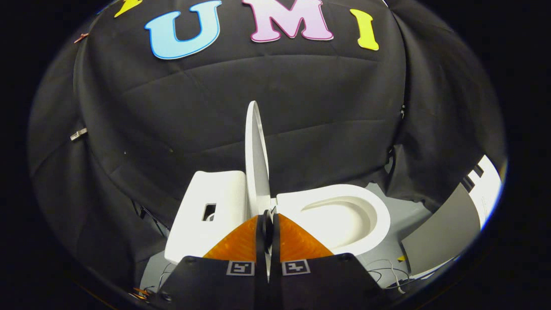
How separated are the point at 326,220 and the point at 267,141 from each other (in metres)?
0.473

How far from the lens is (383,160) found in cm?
107.6

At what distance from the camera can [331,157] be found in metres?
0.901

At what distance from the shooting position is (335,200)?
60.9 centimetres

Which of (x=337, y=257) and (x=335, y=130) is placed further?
(x=335, y=130)

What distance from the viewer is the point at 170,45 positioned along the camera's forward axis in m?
0.389

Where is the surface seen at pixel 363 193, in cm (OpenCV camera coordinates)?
(35.9, 18.0, 59.0)

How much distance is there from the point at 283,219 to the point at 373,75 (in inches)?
36.48

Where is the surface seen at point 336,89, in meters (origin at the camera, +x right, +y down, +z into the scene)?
(0.289, -0.345, 0.680)

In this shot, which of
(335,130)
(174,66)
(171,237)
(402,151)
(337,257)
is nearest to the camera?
(337,257)

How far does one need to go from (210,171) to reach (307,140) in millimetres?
504

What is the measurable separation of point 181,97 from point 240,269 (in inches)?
26.28

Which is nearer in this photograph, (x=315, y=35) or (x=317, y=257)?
(x=317, y=257)

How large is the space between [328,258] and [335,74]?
783mm

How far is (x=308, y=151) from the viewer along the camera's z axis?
0.837 metres

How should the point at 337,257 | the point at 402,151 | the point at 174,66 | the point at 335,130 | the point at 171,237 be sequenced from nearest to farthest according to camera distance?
the point at 337,257 < the point at 171,237 < the point at 174,66 < the point at 335,130 < the point at 402,151

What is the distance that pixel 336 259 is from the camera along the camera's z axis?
68 mm

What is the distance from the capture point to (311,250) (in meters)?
0.085

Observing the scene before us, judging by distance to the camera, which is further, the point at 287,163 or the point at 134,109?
the point at 287,163

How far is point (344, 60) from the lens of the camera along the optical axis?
600 mm

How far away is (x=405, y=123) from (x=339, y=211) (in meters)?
0.826

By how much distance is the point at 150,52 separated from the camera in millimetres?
370

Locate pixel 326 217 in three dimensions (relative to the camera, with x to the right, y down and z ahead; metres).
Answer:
(0.210, 0.295, 0.615)
